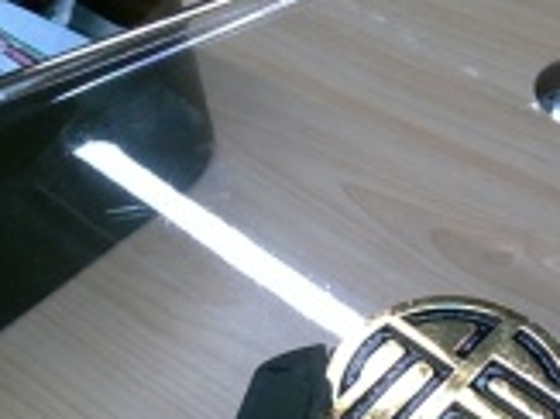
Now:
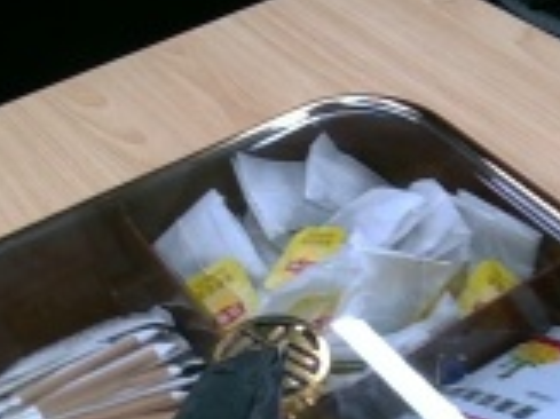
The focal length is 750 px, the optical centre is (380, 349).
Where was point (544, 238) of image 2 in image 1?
out of view
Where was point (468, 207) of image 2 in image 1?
out of view
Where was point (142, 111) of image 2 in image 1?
out of view
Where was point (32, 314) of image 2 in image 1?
out of view
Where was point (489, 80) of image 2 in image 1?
out of view
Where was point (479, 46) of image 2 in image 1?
out of view
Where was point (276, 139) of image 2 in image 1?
out of view
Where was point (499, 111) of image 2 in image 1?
out of view
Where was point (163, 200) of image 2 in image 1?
out of view
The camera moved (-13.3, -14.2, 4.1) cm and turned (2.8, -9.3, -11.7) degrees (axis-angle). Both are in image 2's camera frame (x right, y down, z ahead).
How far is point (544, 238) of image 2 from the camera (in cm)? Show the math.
Same point in image 1: out of view, so can't triangulate
Estimated depth ~ 28.1 cm
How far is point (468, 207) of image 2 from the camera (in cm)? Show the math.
Same point in image 1: out of view, so can't triangulate
Estimated depth ~ 29.1 cm
